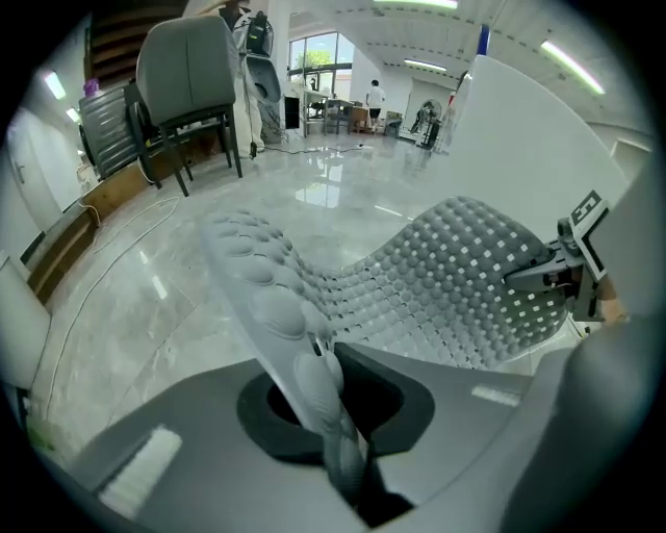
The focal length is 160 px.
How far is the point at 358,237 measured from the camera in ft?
1.458

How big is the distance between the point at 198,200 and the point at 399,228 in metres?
0.873

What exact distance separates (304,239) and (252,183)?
0.533m

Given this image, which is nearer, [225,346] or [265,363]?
[265,363]

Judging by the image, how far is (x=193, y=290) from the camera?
0.941 ft

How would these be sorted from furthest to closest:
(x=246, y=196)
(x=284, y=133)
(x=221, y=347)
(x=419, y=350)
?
(x=284, y=133), (x=246, y=196), (x=221, y=347), (x=419, y=350)

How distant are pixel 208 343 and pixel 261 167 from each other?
41.26 inches

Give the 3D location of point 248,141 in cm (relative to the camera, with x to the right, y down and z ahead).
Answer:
(-68.9, -100.7, 97.9)

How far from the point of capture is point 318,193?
24.55 inches

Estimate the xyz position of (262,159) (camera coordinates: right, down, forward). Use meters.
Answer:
(-0.544, -0.815, 1.016)

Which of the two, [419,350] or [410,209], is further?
[410,209]

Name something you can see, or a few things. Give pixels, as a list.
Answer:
- mat (458, 282)

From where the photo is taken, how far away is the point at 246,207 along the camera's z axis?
522 millimetres

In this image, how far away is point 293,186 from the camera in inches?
25.91

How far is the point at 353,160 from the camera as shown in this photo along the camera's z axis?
107.0cm

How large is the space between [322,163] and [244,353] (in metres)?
1.103

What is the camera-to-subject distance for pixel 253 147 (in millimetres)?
928

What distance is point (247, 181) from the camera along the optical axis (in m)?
0.701
